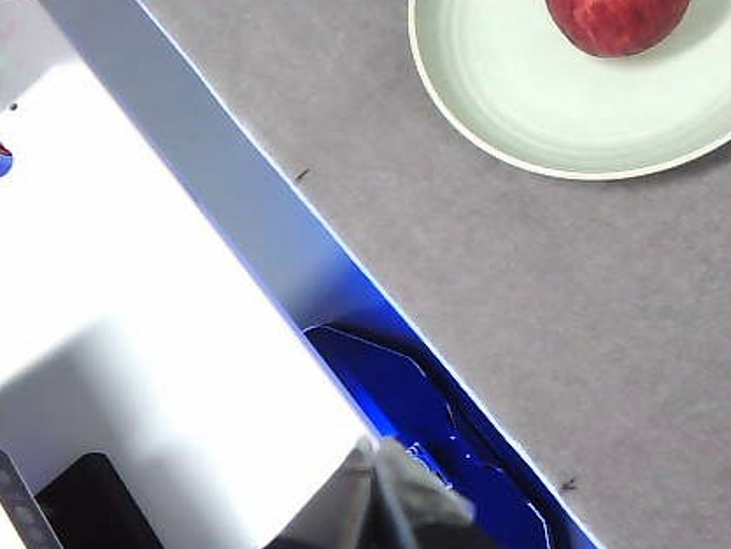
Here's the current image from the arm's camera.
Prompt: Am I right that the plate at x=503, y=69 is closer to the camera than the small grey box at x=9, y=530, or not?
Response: No

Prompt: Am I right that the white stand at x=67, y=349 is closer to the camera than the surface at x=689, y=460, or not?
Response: No

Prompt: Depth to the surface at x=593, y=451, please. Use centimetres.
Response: Close to 37.6 centimetres.

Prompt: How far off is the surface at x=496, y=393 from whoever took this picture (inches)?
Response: Around 15.5 inches.

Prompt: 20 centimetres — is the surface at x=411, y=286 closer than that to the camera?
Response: No

